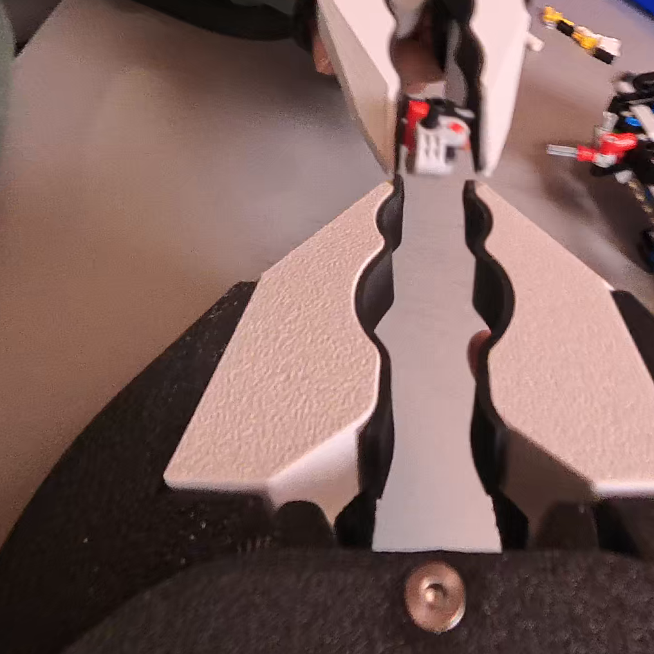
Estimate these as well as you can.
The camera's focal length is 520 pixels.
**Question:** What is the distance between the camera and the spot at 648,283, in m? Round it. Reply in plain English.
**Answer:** The range from the camera to the spot at 648,283 is 0.23 metres.

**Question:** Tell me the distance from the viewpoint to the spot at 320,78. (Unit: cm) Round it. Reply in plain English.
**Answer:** From the lens, the spot at 320,78 is about 29 centimetres away.

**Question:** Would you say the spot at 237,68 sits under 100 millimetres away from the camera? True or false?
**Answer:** false

